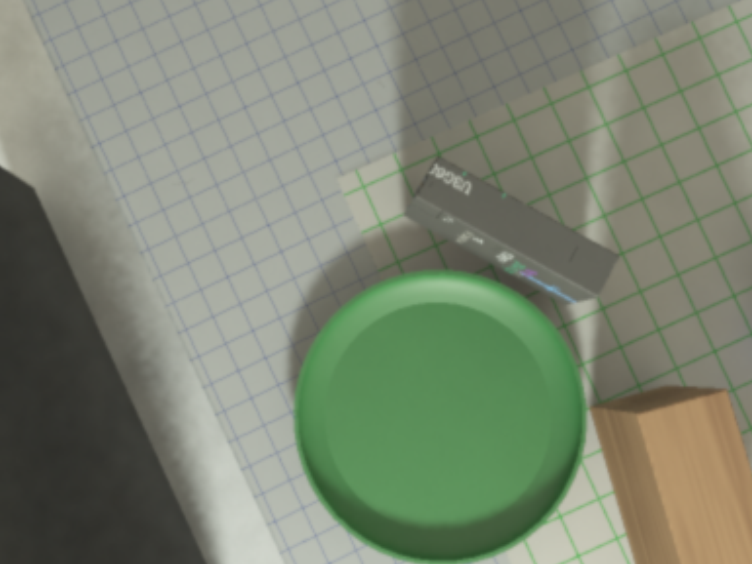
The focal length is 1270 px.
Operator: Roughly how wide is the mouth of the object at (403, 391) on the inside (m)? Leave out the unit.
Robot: 0.160
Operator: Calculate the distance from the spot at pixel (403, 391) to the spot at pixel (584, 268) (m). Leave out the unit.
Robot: 0.135
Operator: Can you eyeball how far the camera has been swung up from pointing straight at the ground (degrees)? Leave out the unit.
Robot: 5
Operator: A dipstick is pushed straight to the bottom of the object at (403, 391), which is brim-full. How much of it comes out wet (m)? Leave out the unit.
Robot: 0.012
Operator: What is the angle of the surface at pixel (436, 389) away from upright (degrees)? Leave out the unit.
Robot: 90
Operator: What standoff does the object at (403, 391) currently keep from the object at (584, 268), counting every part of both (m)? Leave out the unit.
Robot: 0.009
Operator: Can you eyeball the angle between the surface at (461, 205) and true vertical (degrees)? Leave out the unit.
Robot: 89
